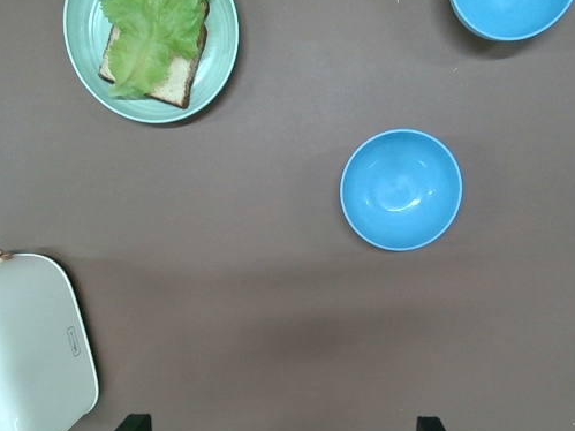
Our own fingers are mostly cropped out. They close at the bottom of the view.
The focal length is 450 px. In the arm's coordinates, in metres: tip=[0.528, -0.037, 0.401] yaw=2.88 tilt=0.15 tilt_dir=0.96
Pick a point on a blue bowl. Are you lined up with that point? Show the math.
Blue bowl: at (401, 180)
Where the gripper would land: (323, 232)
Error right in the image ≈ 0.095 m
Error up in the image ≈ 0.063 m
Image right, in the arm's axes = (cos(yaw), sin(yaw)) = (cos(2.88), sin(2.88)) = (-0.966, 0.259)
Image up, in the arm's axes = (-sin(yaw), cos(yaw)) = (-0.259, -0.966)
Move = error right × image right + error up × image up = 0.095 × (-0.966, 0.259) + 0.063 × (-0.259, -0.966) = (-0.108, -0.036) m
New position = tip + move = (0.528, -0.037) + (-0.108, -0.036) = (0.420, -0.073) m
Length of the move = √((-0.108)² + (-0.036)²) = 0.114 m
Lined up (within 0.02 m)? 0.114 ≥ 0.02, so no
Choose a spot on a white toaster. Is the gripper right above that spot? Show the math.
White toaster: at (20, 382)
Where the gripper would land: (323, 232)
Error right in the image ≈ -0.310 m
Error up in the image ≈ -0.125 m
Image right, in the arm's axes = (cos(yaw), sin(yaw)) = (cos(2.88), sin(2.88)) = (-0.966, 0.259)
Image up, in the arm's axes = (-sin(yaw), cos(yaw)) = (-0.259, -0.966)
Move = error right × image right + error up × image up = -0.310 × (-0.966, 0.259) + (-0.125) × (-0.259, -0.966) = (0.332, 0.040) m
New position = tip + move = (0.528, -0.037) + (0.332, 0.040) = (0.860, 0.003) m
Length of the move = √(0.332² + 0.040²) = 0.334 m
Lined up (within 0.02 m)? 0.334 ≥ 0.02, so no
